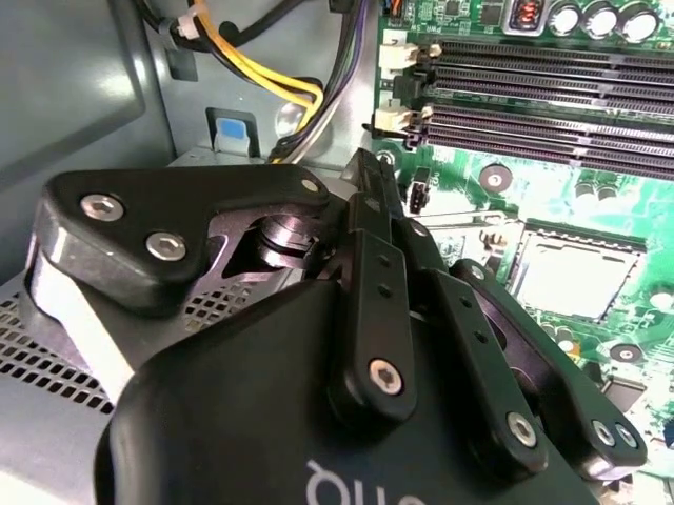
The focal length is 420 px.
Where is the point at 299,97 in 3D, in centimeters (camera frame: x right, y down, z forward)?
(-1.0, -4.6, 12.4)

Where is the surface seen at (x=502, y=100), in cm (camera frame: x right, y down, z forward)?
(5.7, -5.1, 14.0)

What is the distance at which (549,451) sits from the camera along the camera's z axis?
0.263 ft

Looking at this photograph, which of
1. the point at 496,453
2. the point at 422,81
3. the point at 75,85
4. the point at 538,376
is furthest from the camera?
the point at 75,85

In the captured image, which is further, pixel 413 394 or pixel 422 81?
pixel 422 81

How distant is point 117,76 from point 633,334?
0.812 feet

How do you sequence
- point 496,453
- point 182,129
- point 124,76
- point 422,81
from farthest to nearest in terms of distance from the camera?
point 182,129
point 124,76
point 422,81
point 496,453

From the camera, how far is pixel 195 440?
5.3 centimetres

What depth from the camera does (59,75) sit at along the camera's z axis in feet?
0.486

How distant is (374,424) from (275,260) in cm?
6.6

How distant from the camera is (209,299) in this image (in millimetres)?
131

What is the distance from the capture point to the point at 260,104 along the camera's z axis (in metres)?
0.186

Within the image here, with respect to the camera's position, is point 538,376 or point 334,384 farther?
point 538,376

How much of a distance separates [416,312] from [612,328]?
0.128 meters

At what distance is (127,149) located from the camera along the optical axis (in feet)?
0.625

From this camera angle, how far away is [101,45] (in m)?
0.163

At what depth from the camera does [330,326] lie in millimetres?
83

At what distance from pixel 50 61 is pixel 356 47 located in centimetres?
10.7

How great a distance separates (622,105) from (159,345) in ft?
0.469

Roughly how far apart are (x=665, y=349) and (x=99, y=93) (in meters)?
0.262

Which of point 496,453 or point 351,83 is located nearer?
point 496,453

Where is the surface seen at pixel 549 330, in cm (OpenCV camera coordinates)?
(9.9, 3.7, 19.1)

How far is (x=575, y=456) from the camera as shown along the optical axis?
0.087 meters
